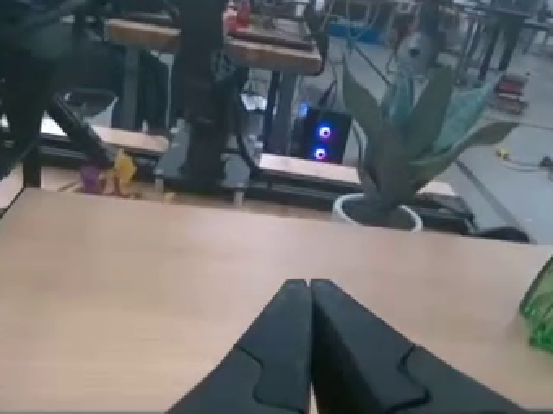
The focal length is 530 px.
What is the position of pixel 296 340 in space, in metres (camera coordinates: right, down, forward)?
(0.003, 0.020, 0.078)

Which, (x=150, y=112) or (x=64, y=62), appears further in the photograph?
(x=150, y=112)

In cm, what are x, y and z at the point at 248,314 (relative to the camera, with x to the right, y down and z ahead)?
(-1.4, 5.2, 25.7)

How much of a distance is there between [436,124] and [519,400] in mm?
314

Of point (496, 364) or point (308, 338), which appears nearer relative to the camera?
point (308, 338)

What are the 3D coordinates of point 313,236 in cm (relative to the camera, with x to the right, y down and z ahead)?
(2.4, 1.9, 34.7)

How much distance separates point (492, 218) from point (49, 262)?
2.830 m

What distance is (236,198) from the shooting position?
699 millimetres

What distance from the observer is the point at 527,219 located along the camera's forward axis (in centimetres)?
286.1

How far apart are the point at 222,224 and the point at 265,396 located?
27.6 cm

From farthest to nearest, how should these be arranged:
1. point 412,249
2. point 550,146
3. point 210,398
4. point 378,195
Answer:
point 550,146 → point 378,195 → point 412,249 → point 210,398

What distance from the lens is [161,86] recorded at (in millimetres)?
2026

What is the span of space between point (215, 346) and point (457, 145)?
353mm

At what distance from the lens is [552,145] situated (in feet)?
12.062

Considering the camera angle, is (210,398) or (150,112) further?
(150,112)

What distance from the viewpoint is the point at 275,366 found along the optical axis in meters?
0.069

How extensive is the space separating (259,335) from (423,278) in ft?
0.857

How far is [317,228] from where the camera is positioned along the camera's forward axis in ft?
1.182

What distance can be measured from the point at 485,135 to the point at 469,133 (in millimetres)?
20

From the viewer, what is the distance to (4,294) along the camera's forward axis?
0.766 ft

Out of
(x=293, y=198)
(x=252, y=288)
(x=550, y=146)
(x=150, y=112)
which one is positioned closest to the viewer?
(x=252, y=288)

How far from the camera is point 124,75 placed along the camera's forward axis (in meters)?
1.942

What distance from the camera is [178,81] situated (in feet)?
2.149
